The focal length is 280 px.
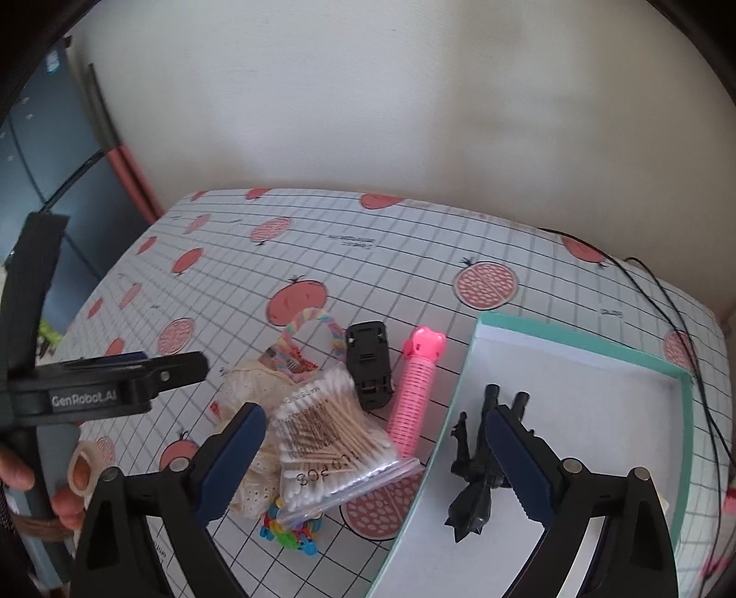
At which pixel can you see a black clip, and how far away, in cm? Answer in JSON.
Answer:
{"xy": [368, 364], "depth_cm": 20.9}

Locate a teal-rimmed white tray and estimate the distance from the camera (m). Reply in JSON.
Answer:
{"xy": [575, 343], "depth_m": 0.185}

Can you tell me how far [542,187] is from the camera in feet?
0.999

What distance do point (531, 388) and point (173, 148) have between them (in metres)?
1.133

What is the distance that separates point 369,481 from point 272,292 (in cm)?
24.0

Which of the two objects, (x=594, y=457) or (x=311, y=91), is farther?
(x=311, y=91)

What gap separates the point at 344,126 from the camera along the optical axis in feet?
1.260

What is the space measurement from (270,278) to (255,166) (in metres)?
0.425

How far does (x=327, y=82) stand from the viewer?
1.059ft

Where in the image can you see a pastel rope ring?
(313, 322)

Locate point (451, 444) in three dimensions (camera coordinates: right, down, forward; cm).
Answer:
(5.6, 8.5, 18.1)

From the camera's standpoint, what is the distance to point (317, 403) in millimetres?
163

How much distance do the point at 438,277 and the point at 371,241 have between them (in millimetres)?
100

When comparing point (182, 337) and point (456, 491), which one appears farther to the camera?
point (182, 337)

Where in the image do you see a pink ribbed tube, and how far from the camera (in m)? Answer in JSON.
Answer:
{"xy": [414, 391], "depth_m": 0.186}

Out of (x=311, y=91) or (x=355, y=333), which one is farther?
(x=311, y=91)

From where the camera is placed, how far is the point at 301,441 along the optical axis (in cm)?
14.9

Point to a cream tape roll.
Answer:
[81,465]

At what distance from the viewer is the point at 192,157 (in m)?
0.642

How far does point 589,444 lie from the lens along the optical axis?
0.500ft

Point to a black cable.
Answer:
[681, 331]

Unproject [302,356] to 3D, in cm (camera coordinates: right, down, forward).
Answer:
(-6.4, 3.0, 25.3)

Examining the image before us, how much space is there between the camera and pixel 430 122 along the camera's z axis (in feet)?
1.040
